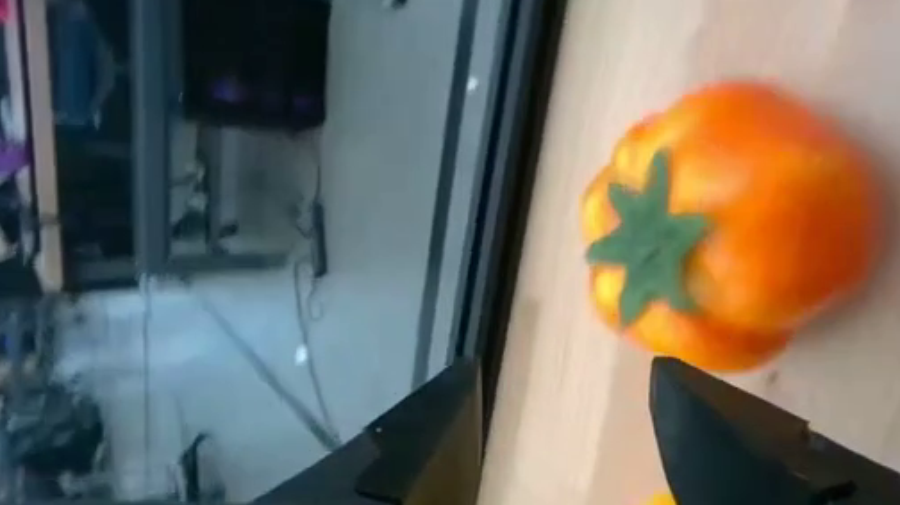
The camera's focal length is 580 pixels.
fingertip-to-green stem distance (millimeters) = 57
